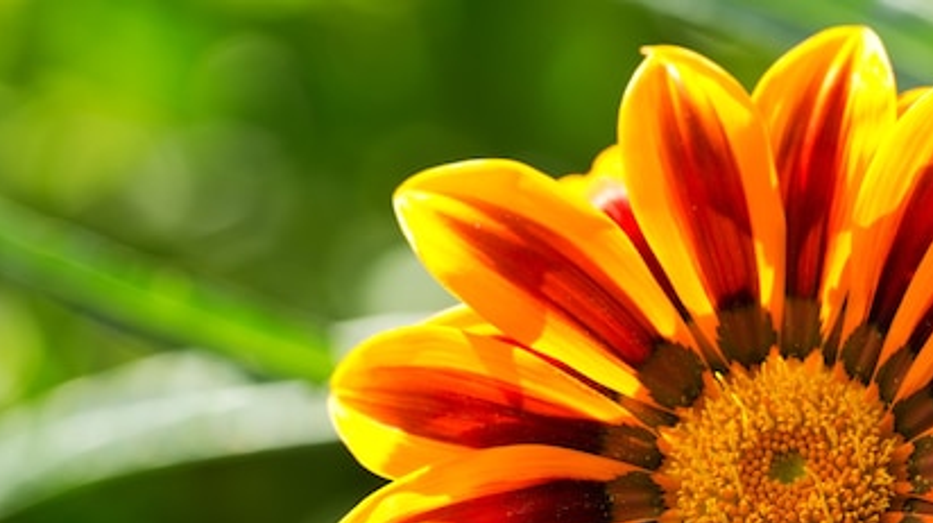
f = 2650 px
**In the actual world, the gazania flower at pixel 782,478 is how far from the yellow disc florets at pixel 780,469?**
1 millimetre.

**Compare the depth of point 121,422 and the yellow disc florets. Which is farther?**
Point 121,422.

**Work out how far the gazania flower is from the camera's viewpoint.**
221 millimetres.

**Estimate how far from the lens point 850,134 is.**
209 millimetres.

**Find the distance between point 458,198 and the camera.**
207 millimetres.

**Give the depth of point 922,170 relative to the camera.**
204 millimetres.

